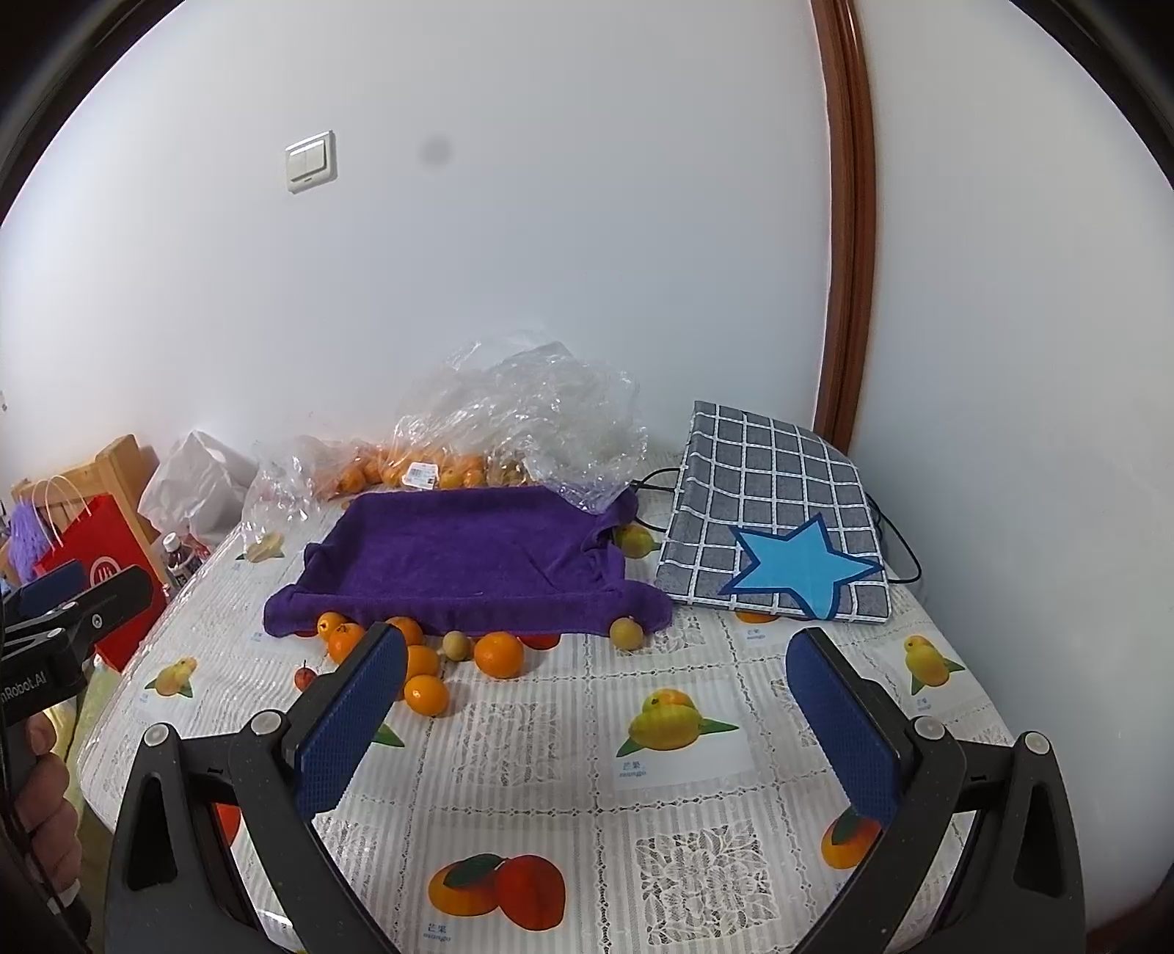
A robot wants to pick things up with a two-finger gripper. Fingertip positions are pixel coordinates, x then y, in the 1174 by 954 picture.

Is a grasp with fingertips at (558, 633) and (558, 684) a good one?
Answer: No

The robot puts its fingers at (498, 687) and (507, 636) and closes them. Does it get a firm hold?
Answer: Yes

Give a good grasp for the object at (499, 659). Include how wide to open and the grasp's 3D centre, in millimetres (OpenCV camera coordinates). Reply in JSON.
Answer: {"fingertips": [[465, 669], [536, 651]], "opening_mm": 60, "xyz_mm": [-77, 133, 349]}

